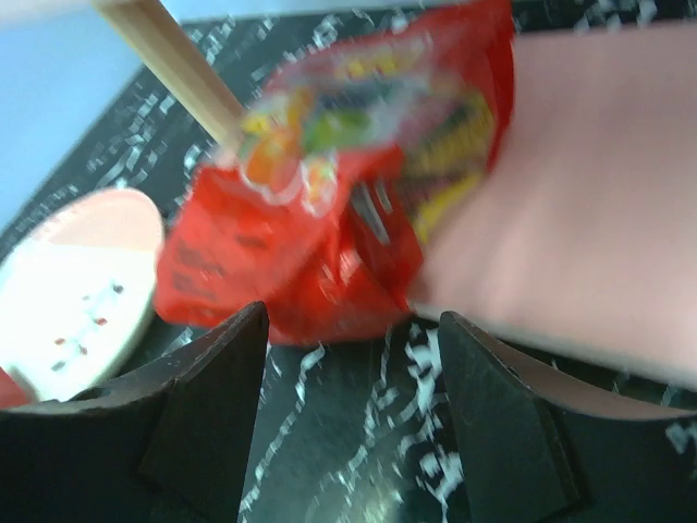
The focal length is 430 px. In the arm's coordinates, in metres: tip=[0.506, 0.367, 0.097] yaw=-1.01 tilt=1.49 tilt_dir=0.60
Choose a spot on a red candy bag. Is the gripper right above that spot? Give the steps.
Red candy bag: pixel (371, 135)
Going straight down, the gripper lands at: (347, 321)
Gap right in the picture ≈ 0.021 m
Gap up in the picture ≈ 0.059 m
Picture right, in the arm's axes = (cos(yaw), sin(yaw)) = (cos(-1.01), sin(-1.01)) = (0.532, -0.847)
Picture up, in the arm's axes = (-sin(yaw), cos(yaw)) = (0.847, 0.532)
Move = gap right × picture right + gap up × picture up = 0.021 × (0.532, -0.847) + 0.059 × (0.847, 0.532) = (0.061, 0.014) m
Goal = tip + move = (0.506, 0.367) + (0.061, 0.014) = (0.567, 0.381) m
Length of the move = √(0.061² + 0.014²) = 0.063 m
Lined up (within 0.02 m)? 0.063 ≥ 0.02, so no
